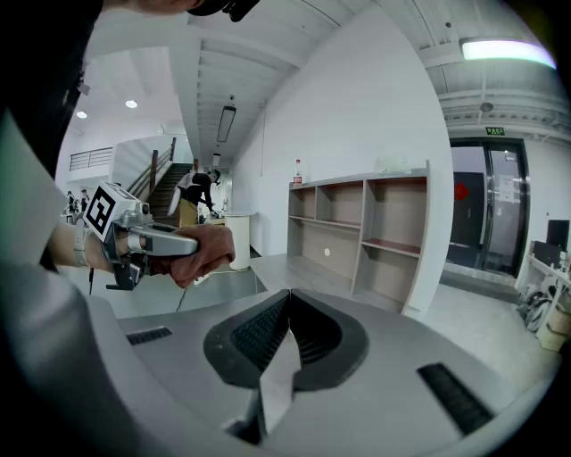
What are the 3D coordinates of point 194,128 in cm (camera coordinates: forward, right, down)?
(213.3, -195.4, -201.4)

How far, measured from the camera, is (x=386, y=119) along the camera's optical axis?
494mm

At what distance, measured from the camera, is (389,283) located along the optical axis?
553 mm

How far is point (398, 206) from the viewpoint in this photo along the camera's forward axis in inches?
20.59

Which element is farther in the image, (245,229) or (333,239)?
(245,229)

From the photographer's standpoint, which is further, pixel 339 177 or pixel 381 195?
pixel 339 177

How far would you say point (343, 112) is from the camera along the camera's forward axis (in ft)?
2.291

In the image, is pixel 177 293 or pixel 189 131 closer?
pixel 177 293

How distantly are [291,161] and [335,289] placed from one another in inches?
45.59

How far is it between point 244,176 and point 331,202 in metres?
2.406

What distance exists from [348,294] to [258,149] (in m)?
2.265

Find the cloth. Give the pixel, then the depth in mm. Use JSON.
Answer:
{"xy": [193, 253], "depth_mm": 176}

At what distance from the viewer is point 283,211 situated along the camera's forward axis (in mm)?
1424

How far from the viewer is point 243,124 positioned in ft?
7.570

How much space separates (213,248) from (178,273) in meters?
0.066

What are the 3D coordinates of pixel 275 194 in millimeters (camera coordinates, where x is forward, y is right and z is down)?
(1571, -155, -368)

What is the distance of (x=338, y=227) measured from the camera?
82.8 cm

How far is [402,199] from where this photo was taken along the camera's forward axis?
503 mm

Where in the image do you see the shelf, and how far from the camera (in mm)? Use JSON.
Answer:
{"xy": [366, 233], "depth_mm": 583}
